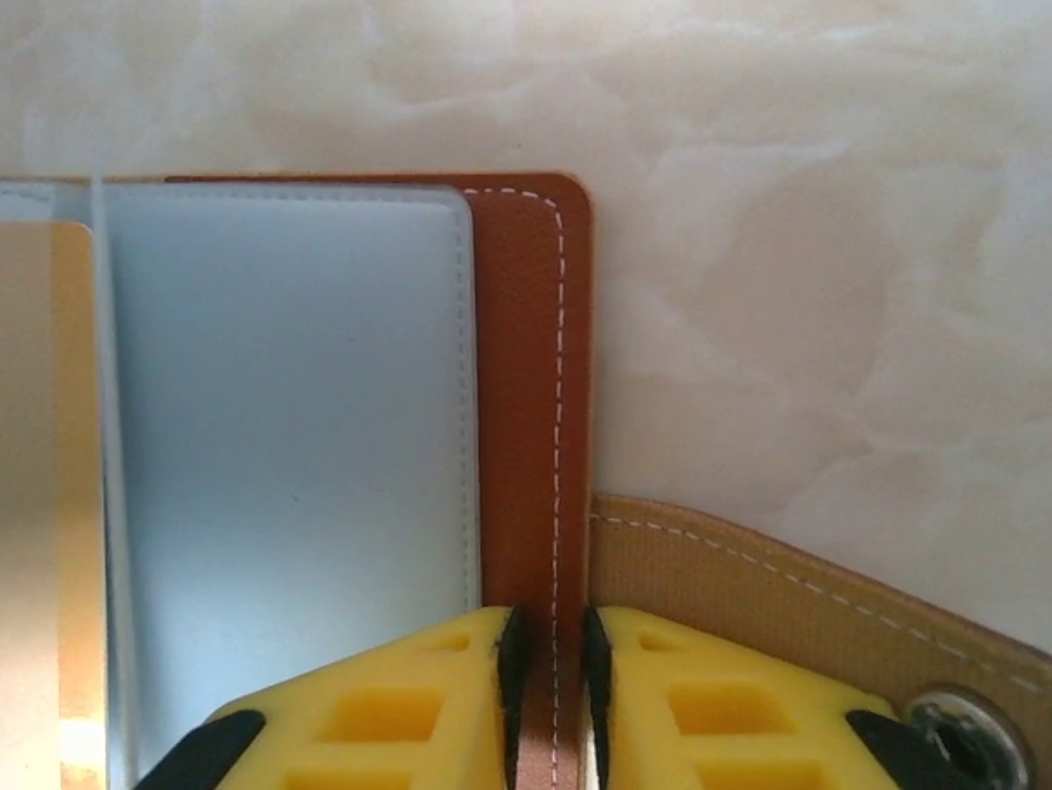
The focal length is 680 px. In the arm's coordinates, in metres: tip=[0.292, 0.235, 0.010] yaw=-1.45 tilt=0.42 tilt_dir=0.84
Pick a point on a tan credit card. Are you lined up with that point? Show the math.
Tan credit card: pixel (52, 509)
Spot straight below the gripper: (557, 639)
Gap right in the image ≈ -0.069 m
Gap up in the image ≈ 0.017 m
Image right, in the arm's axes = (cos(yaw), sin(yaw)) = (cos(-1.45), sin(-1.45)) = (0.121, -0.993)
Image up, in the arm's axes = (-sin(yaw), cos(yaw)) = (0.993, 0.121)
Move = gap right * image right + gap up * image up = -0.069 * (0.121, -0.993) + 0.017 * (0.993, 0.121) = (0.009, 0.071) m
Goal = tip + move = (0.292, 0.235) + (0.009, 0.071) = (0.301, 0.306) m
Distance to move = sqrt(0.009^2 + 0.071^2) = 0.072 m
Lined up (within 0.02 m)? 0.072 >= 0.02, so no
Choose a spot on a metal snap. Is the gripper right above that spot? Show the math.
Metal snap: pixel (957, 721)
Spot straight below the gripper: (557, 639)
Gap right in the image ≈ 0.048 m
Gap up in the image ≈ 0.001 m
Image right, in the arm's axes = (cos(yaw), sin(yaw)) = (cos(-1.45), sin(-1.45)) = (0.121, -0.993)
Image up, in the arm's axes = (-sin(yaw), cos(yaw)) = (0.993, 0.121)
Move = gap right * image right + gap up * image up = 0.048 * (0.121, -0.993) + 0.001 * (0.993, 0.121) = (0.007, -0.048) m
Goal = tip + move = (0.292, 0.235) + (0.007, -0.048) = (0.299, 0.187) m
Distance to move = sqrt(0.007^2 + (-0.048)^2) = 0.049 m
Lined up (within 0.02 m)? 0.049 >= 0.02, so no
